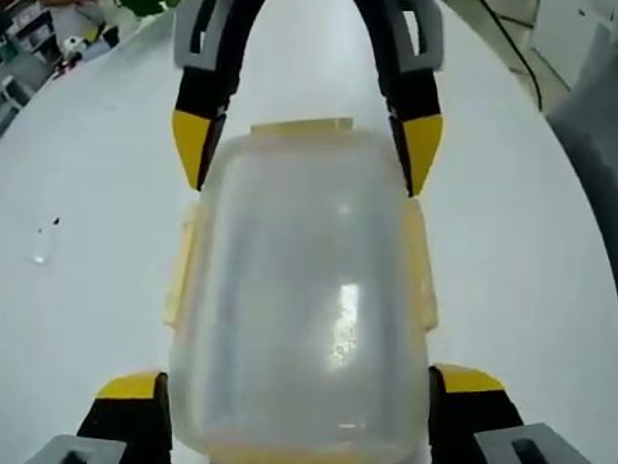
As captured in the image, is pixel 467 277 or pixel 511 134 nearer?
pixel 467 277

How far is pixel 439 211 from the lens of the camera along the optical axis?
214 mm

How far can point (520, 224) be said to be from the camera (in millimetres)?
202

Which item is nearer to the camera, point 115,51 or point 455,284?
point 455,284

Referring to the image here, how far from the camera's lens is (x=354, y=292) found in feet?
0.547

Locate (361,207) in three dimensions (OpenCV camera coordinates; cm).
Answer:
(3.5, -1.6, 19.7)

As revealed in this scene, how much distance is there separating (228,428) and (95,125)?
0.440 metres

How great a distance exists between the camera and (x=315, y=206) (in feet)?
0.654

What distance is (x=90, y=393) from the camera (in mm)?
163

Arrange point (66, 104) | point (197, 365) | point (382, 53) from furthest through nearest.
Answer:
point (66, 104) → point (197, 365) → point (382, 53)

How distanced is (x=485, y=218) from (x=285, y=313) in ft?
0.559

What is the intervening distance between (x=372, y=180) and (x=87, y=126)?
0.432 metres

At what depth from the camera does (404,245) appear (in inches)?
7.17

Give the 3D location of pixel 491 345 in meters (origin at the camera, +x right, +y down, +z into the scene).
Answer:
(0.123, 0.076, 0.161)

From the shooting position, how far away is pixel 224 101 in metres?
0.132

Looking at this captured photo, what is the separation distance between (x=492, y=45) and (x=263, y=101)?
8.890ft

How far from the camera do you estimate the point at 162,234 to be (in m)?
0.229

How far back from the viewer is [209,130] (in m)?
0.136

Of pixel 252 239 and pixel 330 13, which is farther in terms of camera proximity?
pixel 330 13

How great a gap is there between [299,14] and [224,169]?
415 millimetres

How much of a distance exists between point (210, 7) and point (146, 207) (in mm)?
195

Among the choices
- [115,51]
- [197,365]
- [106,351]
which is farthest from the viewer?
[115,51]

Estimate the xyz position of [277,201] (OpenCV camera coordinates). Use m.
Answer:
(-0.021, -0.021, 0.202)
